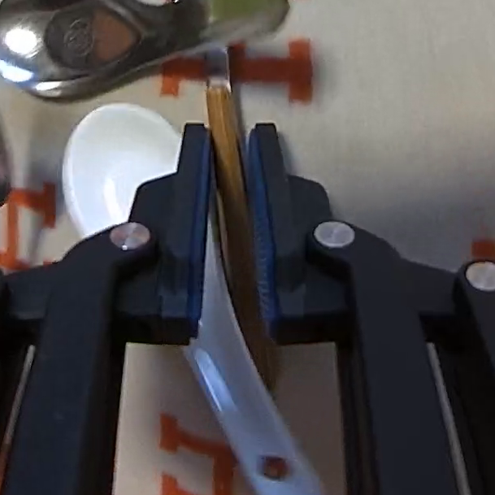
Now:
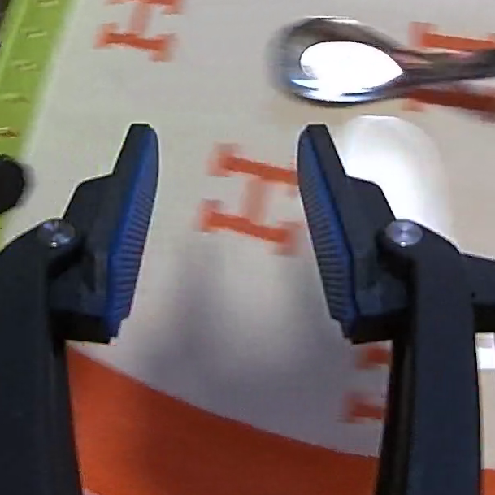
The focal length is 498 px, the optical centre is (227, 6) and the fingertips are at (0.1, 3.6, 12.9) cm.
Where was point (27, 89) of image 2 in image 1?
out of view
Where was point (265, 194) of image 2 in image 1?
[18, 222]
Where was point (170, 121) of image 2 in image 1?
out of view
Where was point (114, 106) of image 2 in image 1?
out of view
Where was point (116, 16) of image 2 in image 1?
out of view
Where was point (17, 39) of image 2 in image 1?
out of view
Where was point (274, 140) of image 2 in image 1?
[19, 150]
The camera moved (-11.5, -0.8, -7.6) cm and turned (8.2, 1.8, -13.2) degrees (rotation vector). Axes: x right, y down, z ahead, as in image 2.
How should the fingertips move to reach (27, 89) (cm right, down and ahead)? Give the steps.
Match in image 1: out of view, so can't triangulate
Estimated depth ~ 26.9 cm
Right of the camera ~ -11.6 cm
Down from the camera ~ 4.7 cm
Offset = (right, down, depth) - fingertips = (-11.6, 4.7, 26.9) - (0.1, 3.6, 12.9) = (-11.7, 1.1, 14.0) cm
Between the fingers? no
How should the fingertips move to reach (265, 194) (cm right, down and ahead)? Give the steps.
Match in image 1: (18, 222)
Lens distortion: too large to triangulate
Estimated depth ~ 21.8 cm
Right of the camera ~ 1.8 cm
Down from the camera ~ 8.7 cm
Offset = (right, down, depth) - fingertips = (1.8, 8.7, 21.8) - (0.1, 3.6, 12.9) = (1.7, 5.1, 8.9) cm
Between the fingers? no
